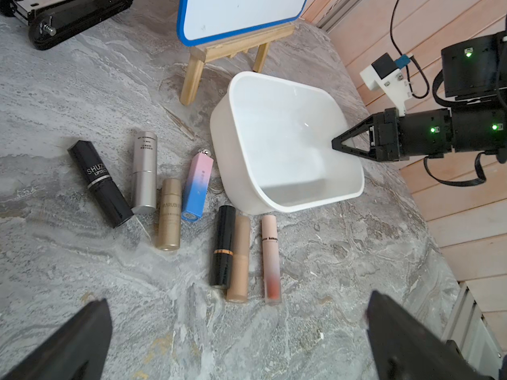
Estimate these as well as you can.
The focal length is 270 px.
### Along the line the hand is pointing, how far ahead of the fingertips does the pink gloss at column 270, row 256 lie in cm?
approx. 16.5cm

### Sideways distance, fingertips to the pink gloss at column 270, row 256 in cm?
right by 3.7cm

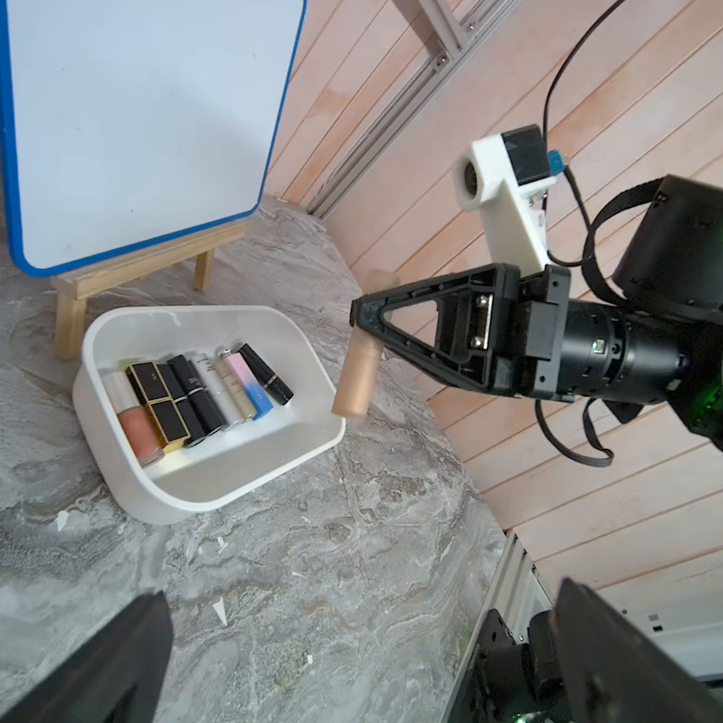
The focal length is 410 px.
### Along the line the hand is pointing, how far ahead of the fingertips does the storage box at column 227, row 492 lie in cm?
approx. 16.6cm

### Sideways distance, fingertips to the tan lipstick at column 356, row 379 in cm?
left by 0.3cm

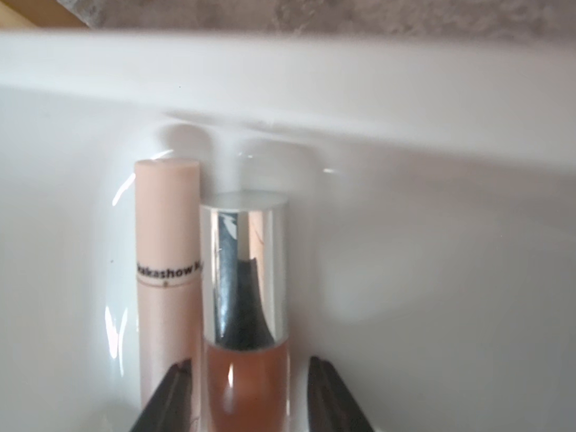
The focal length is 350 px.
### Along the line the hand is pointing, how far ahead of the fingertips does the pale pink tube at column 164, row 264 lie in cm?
approx. 1.3cm

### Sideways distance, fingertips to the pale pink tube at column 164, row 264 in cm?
left by 2.9cm

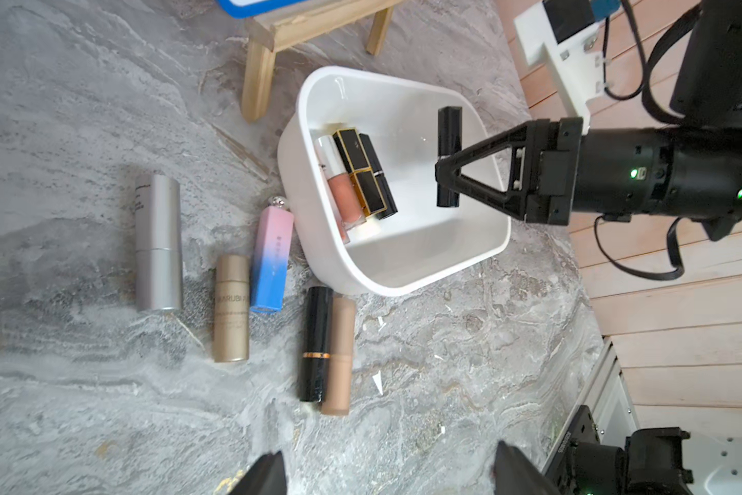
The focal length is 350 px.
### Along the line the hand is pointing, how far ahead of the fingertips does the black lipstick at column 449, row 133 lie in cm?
approx. 23.7cm

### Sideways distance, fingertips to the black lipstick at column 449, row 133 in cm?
right by 5.0cm

